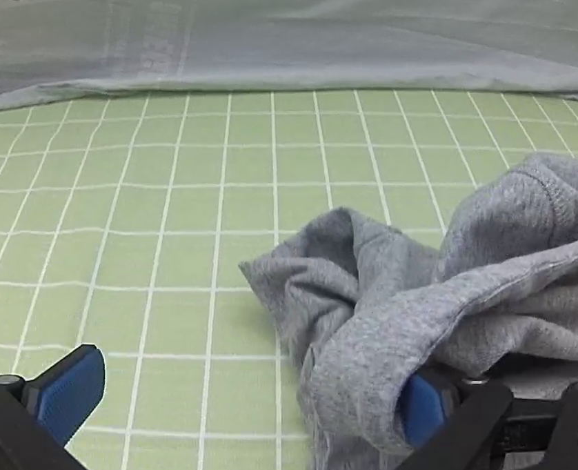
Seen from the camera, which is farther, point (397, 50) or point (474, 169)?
point (397, 50)

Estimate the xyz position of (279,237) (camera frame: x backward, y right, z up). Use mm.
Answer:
(-338, -6, -2)

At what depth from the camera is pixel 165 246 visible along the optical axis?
1.084ft

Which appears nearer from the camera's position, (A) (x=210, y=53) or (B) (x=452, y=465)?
(B) (x=452, y=465)

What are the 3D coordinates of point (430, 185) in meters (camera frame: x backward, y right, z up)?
(-0.378, 0.107, 0.037)

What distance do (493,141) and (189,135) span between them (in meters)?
0.260

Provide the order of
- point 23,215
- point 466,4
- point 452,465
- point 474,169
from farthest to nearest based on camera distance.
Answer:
point 466,4 > point 474,169 > point 23,215 > point 452,465

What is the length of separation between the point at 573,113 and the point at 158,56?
0.422 metres

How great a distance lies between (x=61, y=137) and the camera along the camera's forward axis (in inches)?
16.15

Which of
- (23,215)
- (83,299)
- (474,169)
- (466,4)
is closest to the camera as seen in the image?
(83,299)

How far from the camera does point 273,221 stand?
34.7 cm

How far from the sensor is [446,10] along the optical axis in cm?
45.0

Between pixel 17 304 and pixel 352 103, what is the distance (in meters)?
0.323

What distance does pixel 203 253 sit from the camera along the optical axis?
0.327 meters

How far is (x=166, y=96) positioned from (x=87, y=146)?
0.312ft

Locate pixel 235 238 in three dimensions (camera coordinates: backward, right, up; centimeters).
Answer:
(-33.7, -3.5, -0.2)

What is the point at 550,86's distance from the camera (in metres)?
0.472

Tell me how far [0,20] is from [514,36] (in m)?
0.507

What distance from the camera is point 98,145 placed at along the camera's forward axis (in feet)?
1.322

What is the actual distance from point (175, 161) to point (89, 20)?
0.175 meters

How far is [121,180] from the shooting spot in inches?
14.71

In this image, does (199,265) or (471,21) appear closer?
(199,265)

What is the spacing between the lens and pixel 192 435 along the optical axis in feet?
0.798
